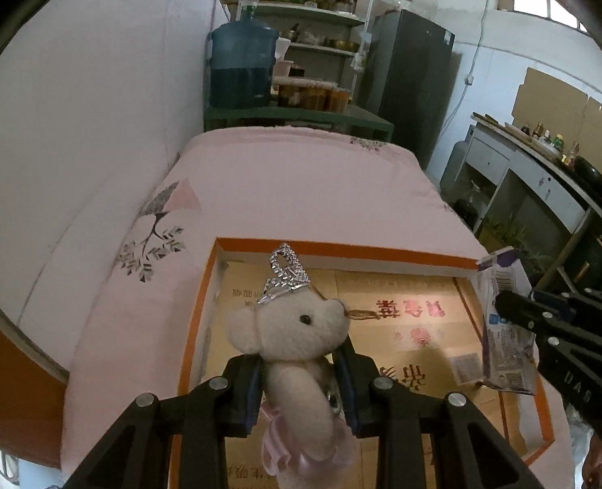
The additional distance from the camera to the box @ (390, 261), beyond the plush bear @ (301, 353), is 14.4 centimeters.
Comparing the spot at (494, 217) and the bed @ (305, 183), the smaller distance from the camera belongs to the bed @ (305, 183).
The camera's distance to the spot at (103, 296) comes out to 18.1 centimeters.
Of the spot at (281, 176) and the spot at (299, 275), the camera is farther from the spot at (281, 176).
The range from the camera to the spot at (101, 350) is 14.1 centimeters.
The camera is separated from the spot at (300, 349) by 8.9 centimeters.
